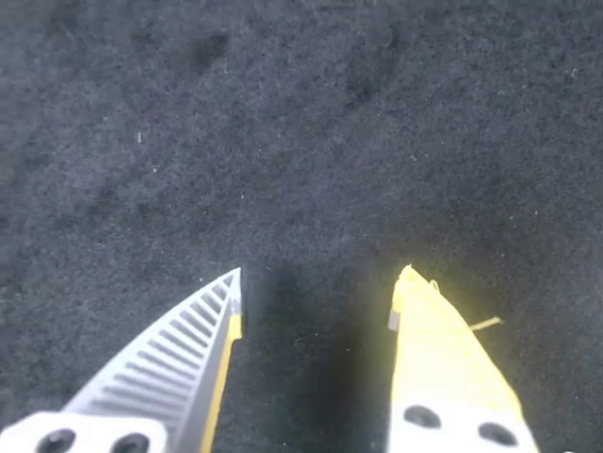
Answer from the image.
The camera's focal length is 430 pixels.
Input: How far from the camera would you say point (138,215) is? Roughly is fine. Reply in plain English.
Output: Approximately 0.14 m.
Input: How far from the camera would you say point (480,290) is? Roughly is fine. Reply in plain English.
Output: Approximately 0.16 m.
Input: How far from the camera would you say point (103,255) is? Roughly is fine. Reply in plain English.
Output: Approximately 0.14 m.
